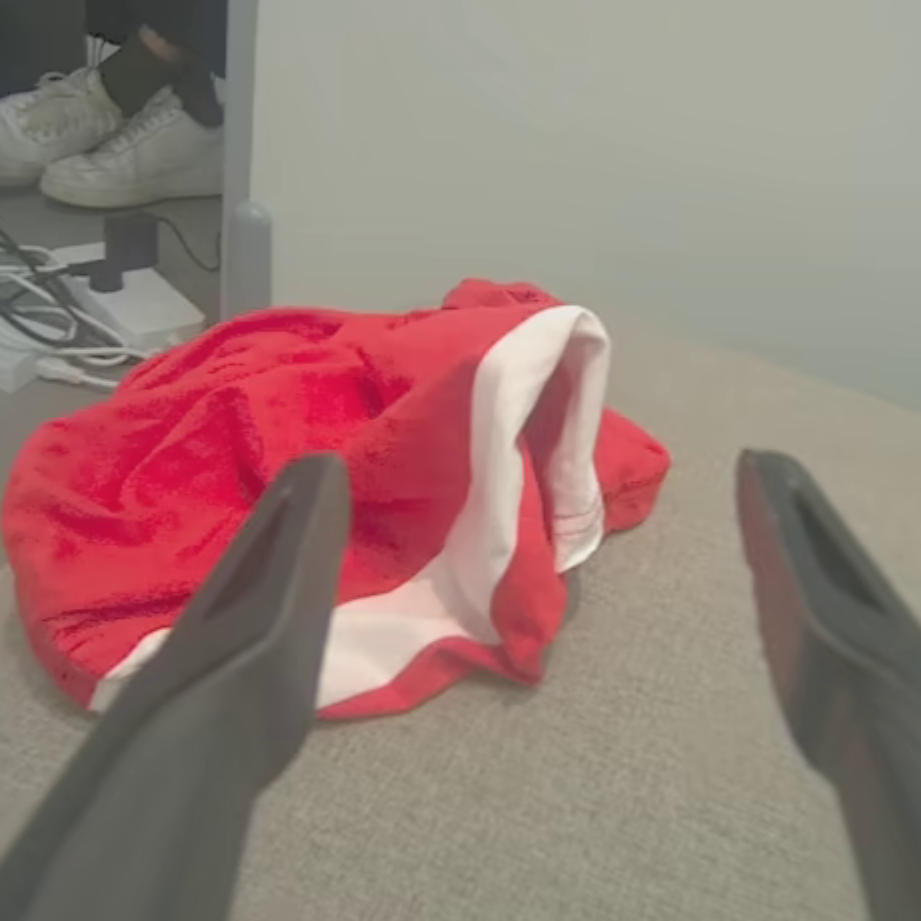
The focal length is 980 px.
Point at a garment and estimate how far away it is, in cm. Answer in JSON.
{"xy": [450, 396], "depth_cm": 25.3}
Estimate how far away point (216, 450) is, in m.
0.289
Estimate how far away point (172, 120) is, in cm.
145.0
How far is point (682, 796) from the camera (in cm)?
24.1
